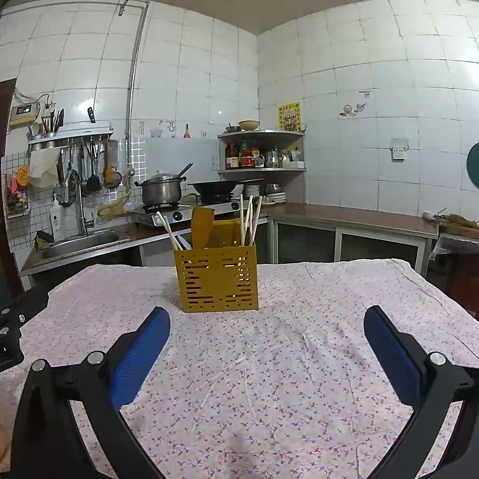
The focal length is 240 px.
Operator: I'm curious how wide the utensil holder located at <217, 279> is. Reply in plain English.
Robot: Edge to edge, the utensil holder located at <217, 279> spans 151 mm.
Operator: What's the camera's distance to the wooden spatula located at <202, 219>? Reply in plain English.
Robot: The camera's distance to the wooden spatula located at <202, 219> comes out to 465 mm.
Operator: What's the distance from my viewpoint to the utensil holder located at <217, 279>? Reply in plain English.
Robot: The estimated depth of the utensil holder located at <217, 279> from the camera is 429 mm.
